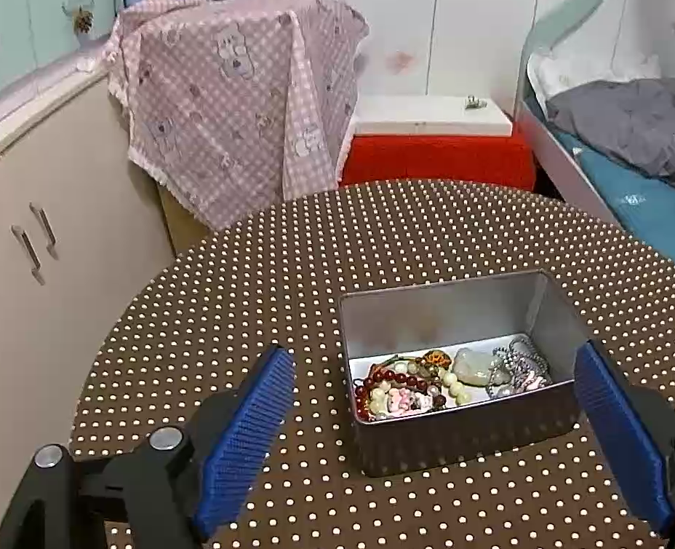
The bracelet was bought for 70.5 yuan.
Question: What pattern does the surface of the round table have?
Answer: The round table has a brown surface covered in pale polka dots.

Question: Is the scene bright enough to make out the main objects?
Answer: Yes, the room is lit well enough to see the main objects clearly, though fine details look a little soft.

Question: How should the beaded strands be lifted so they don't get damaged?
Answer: Gently, without tugging or snagging them

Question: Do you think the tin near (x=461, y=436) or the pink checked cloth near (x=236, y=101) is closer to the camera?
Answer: tin

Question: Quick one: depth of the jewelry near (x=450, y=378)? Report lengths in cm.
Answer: 29.2

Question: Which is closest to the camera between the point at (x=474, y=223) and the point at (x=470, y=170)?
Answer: point at (x=474, y=223)

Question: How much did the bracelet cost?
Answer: The bracelet cost 70.5 yuan.

